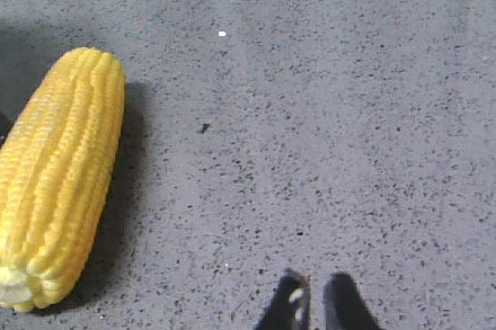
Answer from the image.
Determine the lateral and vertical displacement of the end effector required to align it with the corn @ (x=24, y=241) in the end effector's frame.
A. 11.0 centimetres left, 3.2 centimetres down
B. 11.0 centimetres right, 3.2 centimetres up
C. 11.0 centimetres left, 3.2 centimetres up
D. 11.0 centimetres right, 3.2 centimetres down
A. 11.0 centimetres left, 3.2 centimetres down
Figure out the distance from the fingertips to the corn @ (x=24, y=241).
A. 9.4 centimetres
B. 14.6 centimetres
B. 14.6 centimetres
